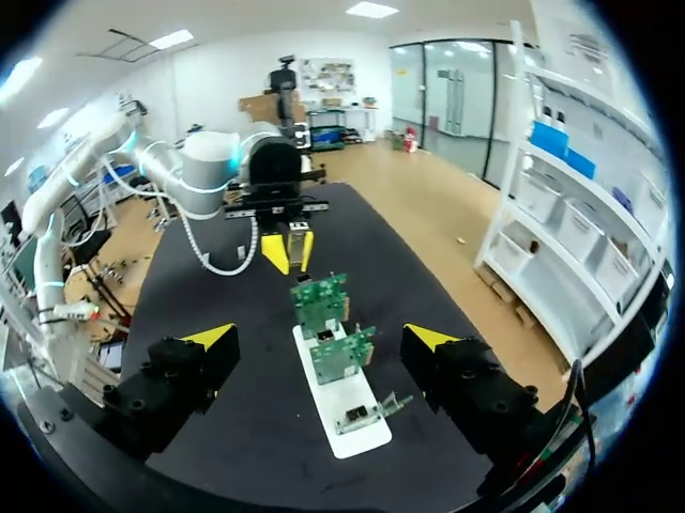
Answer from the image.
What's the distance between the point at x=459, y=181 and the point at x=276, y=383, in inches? approx. 126.2 inches
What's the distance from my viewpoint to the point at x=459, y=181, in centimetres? approx. 262.7 centimetres
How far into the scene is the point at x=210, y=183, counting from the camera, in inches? approx. 14.2 inches
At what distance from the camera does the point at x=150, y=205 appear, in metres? approx. 2.630 metres
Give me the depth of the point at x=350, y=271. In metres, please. approx. 0.462 metres
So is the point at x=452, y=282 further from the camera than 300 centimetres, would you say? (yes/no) no
